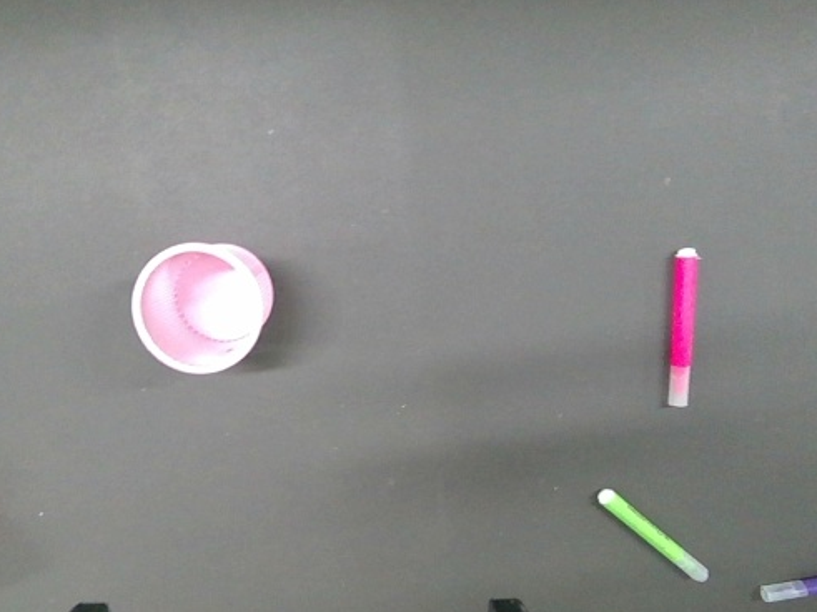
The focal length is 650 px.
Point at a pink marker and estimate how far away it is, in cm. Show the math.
Location: (688, 260)
Opposite edges: (677, 406), (688, 249)
Size in pixels = √((688 - 677)² + (406 - 249)²) = 157 px
Physical size ≈ 13.3 cm
Distance from the camera = focal length × physical size / size in pixels = 650 × 13.3 / 157 = 55.1 cm
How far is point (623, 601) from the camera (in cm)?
61.3
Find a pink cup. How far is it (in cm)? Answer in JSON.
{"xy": [202, 296], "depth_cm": 53.6}
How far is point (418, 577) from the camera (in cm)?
60.8
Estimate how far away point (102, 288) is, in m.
0.538
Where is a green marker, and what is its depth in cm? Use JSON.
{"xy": [631, 518], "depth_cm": 57.9}
